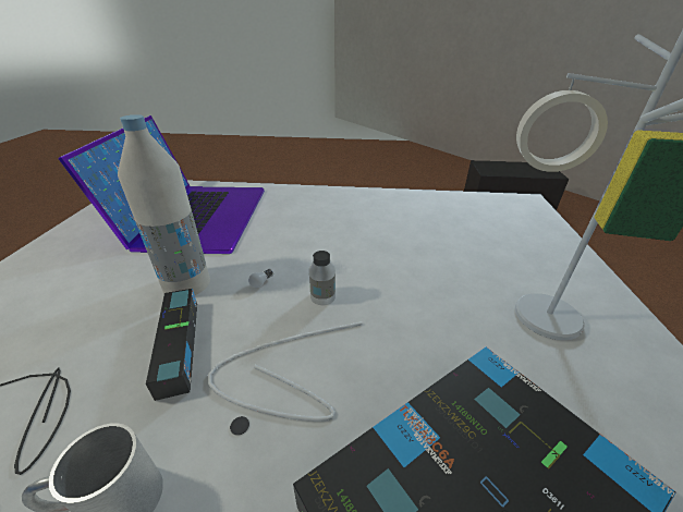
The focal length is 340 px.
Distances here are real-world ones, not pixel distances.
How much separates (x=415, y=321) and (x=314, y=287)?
18.7 centimetres

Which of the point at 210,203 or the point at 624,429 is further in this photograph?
the point at 210,203

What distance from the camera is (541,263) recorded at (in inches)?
28.84

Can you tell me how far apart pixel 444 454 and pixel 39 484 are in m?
0.385

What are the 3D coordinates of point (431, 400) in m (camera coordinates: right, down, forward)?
(0.107, 0.171, 0.400)

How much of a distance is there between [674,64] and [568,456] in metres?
0.437

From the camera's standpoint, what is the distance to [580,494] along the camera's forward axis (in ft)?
1.052

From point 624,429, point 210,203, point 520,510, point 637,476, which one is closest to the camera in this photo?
point 520,510

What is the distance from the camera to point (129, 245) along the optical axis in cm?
75.2

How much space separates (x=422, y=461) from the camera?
1.129ft

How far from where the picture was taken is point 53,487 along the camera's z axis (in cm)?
29.9

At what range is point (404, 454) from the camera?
0.349 m

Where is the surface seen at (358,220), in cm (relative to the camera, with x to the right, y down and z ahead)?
(4.5, -9.3, 88.5)

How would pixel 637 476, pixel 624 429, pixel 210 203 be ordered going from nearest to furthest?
pixel 637 476
pixel 624 429
pixel 210 203

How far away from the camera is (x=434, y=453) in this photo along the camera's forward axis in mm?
350

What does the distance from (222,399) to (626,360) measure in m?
0.608

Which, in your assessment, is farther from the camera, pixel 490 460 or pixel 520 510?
pixel 490 460

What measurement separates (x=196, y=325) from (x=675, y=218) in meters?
0.640

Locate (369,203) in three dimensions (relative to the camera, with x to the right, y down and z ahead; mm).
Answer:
(80, -152, 970)

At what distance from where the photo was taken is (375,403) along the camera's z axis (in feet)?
1.512

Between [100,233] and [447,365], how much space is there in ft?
2.743

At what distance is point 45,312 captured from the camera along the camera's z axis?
602 millimetres
